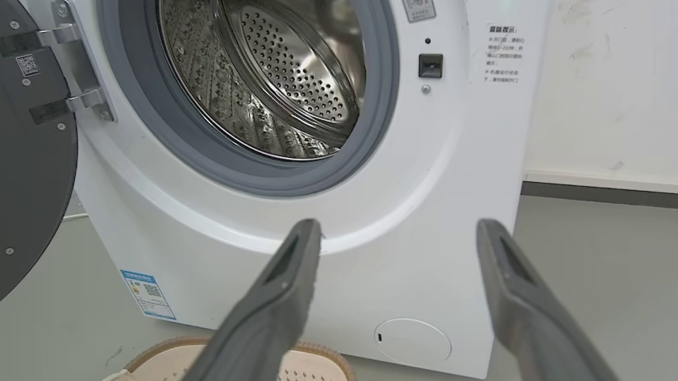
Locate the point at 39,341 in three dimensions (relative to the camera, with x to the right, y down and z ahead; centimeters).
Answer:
(-55.6, 28.3, 78.5)

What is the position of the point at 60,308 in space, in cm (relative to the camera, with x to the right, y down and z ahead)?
(-56.1, 24.0, 85.6)

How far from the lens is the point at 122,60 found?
494mm

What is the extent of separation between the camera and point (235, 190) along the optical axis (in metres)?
0.539

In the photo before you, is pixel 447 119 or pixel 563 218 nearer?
pixel 447 119

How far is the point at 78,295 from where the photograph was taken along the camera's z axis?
887 mm

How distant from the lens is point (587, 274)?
751 millimetres

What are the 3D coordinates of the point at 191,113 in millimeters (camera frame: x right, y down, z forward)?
(-197, -102, 570)

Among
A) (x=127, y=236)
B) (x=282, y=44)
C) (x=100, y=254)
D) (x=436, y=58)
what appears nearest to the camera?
(x=436, y=58)

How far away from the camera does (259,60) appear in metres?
0.821

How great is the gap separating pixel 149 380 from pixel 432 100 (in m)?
0.493

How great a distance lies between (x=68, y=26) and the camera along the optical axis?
1.584 feet

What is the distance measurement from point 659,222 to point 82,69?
113.3 centimetres

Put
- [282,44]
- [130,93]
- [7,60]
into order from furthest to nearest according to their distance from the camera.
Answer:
[282,44], [130,93], [7,60]

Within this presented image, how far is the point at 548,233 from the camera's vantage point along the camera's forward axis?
0.871 metres

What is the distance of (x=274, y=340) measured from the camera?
8.3 cm

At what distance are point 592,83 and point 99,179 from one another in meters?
0.936

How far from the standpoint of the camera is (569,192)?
95.5 cm

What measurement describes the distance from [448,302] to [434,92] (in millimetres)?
271

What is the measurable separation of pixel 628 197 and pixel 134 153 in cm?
104.6

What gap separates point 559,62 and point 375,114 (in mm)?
634

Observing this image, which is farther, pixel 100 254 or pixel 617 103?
pixel 100 254

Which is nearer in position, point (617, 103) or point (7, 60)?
point (7, 60)
